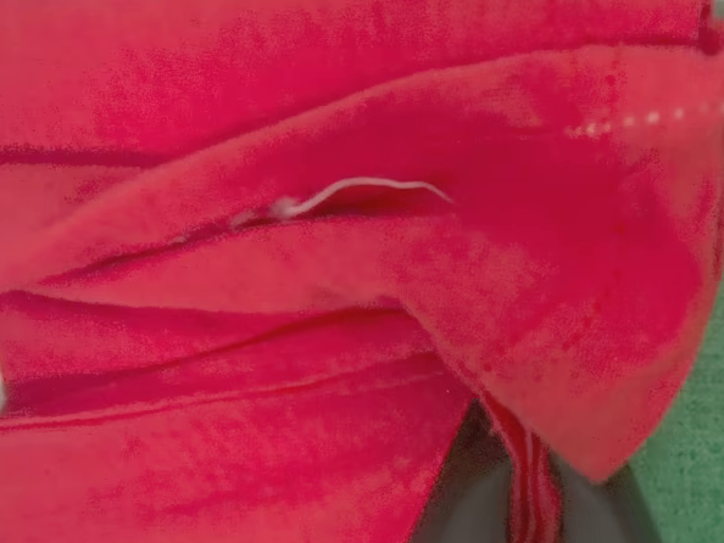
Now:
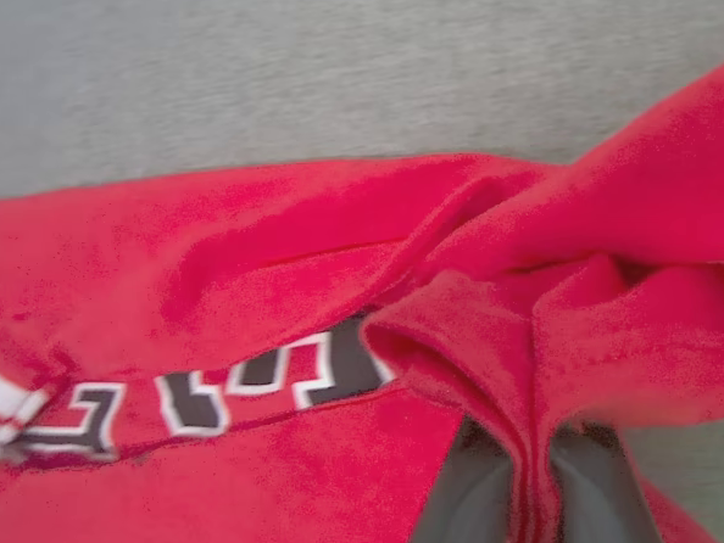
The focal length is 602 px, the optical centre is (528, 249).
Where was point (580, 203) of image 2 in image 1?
moved
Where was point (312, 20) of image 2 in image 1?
out of view
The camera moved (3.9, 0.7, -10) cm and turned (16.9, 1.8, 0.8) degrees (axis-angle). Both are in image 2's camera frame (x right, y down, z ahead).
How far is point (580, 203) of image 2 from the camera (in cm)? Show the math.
Same point in image 1: it moved, so can't triangulate
Estimated depth ≈ 13.0 cm
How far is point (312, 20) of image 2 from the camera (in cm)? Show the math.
Same point in image 1: out of view, so can't triangulate
Estimated depth ≈ 21.2 cm
